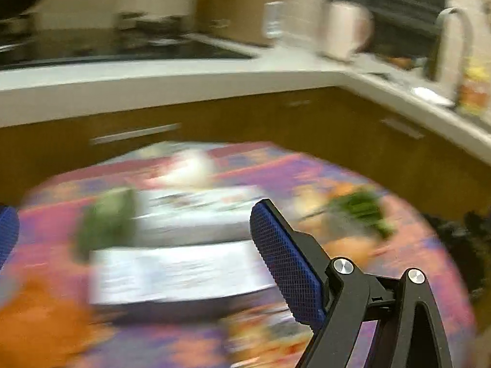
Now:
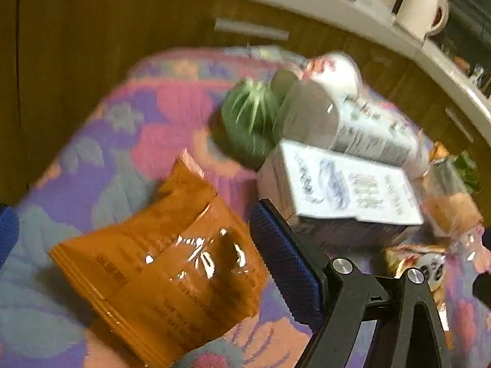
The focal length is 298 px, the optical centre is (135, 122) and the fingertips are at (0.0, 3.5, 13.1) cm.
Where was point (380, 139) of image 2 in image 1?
[209, 225]
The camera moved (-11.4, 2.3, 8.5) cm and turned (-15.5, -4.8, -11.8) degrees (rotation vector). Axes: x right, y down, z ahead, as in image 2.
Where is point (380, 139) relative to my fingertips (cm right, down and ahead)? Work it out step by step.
Match in image 1: (209, 225)
Lens distortion: too large to triangulate
Estimated depth ≈ 16.5 cm
Right of the camera ≈ 18.2 cm
Down from the camera ≈ 1.2 cm
Offset = (right, down, depth) - fingertips = (18.2, 1.2, 16.5) - (0.0, 3.5, 13.1) = (18.2, -2.3, 3.4) cm
Is that point where the fingertips would close? no
